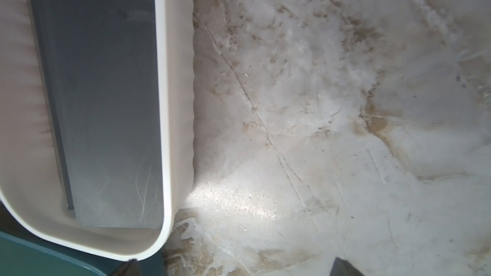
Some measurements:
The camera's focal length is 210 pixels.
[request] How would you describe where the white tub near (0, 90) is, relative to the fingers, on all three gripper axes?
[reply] left: 189 mm, up: 55 mm, forward: 105 mm
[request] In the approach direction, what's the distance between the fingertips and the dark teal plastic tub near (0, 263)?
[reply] 76 mm
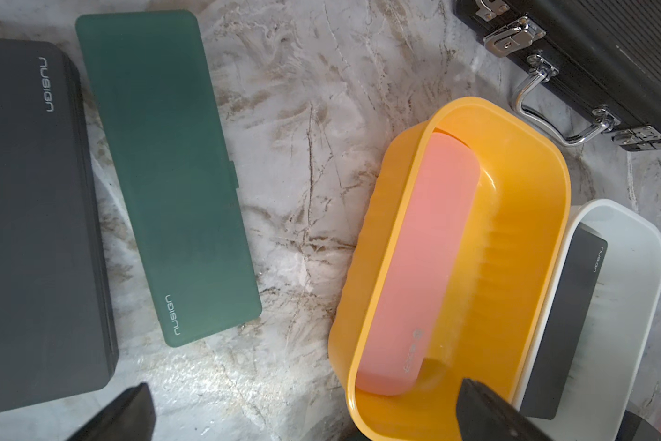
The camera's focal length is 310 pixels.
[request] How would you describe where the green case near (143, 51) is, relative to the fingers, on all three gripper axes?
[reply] left: 97 mm, up: 88 mm, forward: 150 mm
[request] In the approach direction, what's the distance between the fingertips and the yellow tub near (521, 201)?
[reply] 209 mm
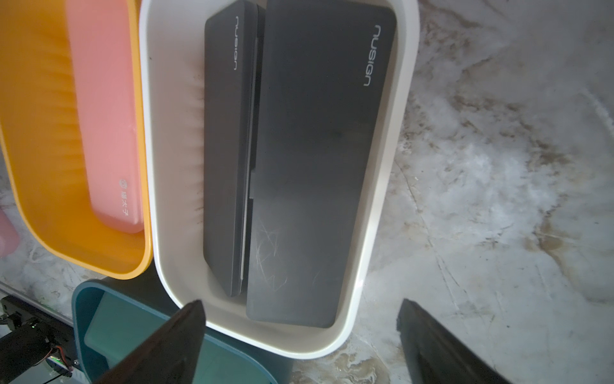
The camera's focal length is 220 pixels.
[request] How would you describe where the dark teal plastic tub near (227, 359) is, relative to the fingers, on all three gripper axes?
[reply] left: 71 mm, down: 130 mm, forward: 50 mm
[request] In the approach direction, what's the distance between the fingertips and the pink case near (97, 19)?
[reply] 166 mm
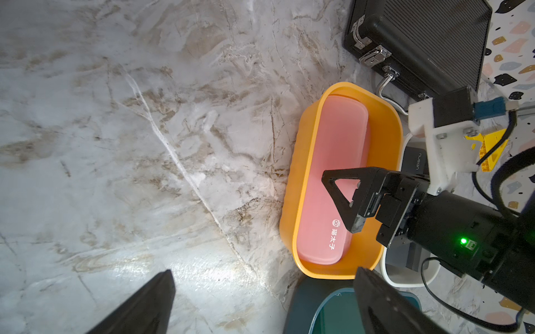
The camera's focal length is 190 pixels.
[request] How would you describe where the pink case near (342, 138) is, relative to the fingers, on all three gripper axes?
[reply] right: 117 mm, up: 6 mm, forward: 208 mm
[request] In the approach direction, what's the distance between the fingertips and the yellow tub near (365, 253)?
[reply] 150 mm
